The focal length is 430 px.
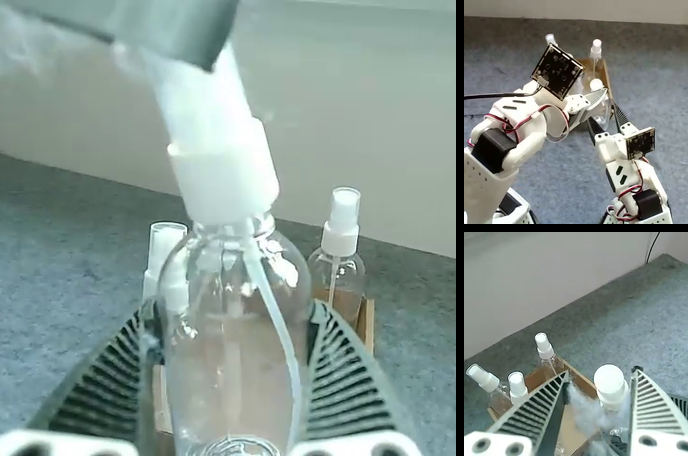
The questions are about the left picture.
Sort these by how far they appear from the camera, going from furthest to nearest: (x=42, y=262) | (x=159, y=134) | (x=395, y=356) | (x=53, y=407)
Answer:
(x=159, y=134), (x=42, y=262), (x=395, y=356), (x=53, y=407)

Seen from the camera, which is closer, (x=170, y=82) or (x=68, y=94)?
(x=170, y=82)

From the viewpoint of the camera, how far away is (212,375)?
0.111 meters

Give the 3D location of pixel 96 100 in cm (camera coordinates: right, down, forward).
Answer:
(-17.1, -16.7, 57.0)

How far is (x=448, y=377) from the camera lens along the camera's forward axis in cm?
31.3

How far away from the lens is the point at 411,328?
0.358m

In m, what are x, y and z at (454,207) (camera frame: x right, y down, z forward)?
(0.234, -0.021, 0.432)

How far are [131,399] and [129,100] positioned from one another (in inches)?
20.08

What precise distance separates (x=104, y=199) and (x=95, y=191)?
0.029 meters

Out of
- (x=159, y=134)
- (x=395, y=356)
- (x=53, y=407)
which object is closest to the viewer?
(x=53, y=407)

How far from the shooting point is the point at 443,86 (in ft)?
1.275

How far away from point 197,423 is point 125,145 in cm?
50.9

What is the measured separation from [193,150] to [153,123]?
481 mm

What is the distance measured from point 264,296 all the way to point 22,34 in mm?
609

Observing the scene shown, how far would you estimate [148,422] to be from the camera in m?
0.087

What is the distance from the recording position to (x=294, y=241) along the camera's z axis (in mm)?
479

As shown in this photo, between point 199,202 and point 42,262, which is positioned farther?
point 42,262

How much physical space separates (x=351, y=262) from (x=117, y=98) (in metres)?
0.403

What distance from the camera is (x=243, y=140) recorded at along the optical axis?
3.54 inches

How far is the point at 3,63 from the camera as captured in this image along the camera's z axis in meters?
0.610

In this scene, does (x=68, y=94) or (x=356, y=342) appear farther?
(x=68, y=94)

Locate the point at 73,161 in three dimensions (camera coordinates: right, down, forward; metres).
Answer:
(-0.223, -0.096, 0.634)

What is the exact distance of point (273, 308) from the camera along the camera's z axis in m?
0.105
